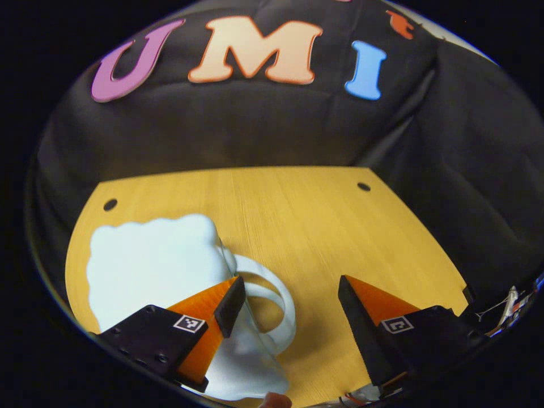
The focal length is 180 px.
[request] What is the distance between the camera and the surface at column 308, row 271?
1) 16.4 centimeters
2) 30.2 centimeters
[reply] 2)
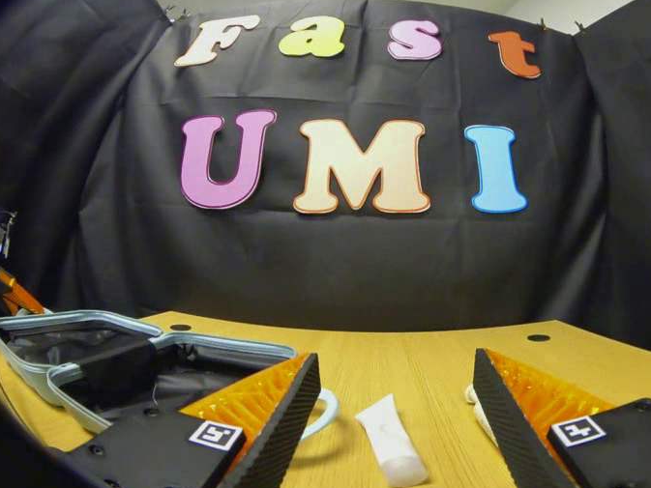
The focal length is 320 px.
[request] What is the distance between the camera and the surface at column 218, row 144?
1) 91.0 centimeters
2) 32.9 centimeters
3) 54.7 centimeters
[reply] 1)
